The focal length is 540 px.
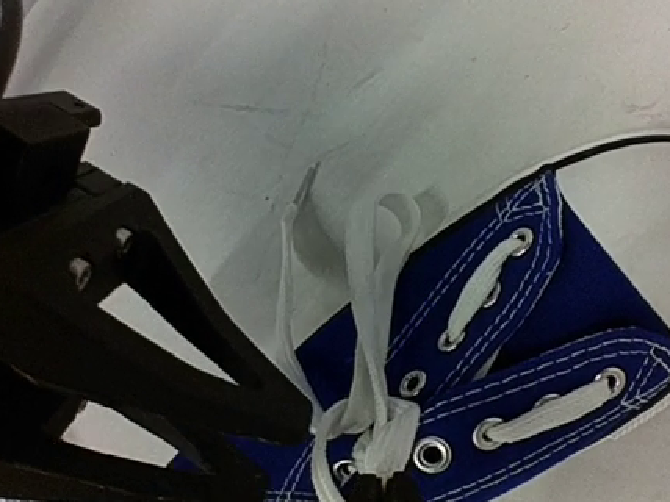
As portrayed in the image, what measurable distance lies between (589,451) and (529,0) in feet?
0.605

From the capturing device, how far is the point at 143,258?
0.138 m

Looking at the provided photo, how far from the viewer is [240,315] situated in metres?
0.238

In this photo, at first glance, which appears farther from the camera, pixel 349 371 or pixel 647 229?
pixel 349 371

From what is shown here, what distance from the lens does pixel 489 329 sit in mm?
146

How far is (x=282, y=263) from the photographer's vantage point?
0.230 m

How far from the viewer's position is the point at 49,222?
0.357 ft

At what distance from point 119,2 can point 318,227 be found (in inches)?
10.74

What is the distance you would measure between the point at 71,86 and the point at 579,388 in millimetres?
386

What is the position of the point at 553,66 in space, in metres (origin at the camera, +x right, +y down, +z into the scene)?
(0.087, -0.074, 0.195)

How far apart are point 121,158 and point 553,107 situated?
0.242 metres

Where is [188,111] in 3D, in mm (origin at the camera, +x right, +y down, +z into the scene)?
(-82, -76, 286)

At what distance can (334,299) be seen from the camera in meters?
0.217

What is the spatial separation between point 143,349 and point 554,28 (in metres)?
0.195

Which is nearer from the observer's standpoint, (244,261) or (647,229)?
(647,229)

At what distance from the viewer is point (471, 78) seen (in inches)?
8.31

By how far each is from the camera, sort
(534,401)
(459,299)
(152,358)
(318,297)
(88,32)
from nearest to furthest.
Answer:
(152,358) → (534,401) → (459,299) → (318,297) → (88,32)

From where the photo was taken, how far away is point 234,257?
24.7 centimetres

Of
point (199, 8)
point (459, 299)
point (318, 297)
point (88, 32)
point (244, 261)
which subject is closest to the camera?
point (459, 299)

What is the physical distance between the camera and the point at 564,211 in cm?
14.5

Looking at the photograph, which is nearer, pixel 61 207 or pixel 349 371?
pixel 61 207

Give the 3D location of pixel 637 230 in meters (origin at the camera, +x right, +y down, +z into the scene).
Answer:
(0.082, -0.005, 0.131)

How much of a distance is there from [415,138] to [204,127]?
0.121 metres
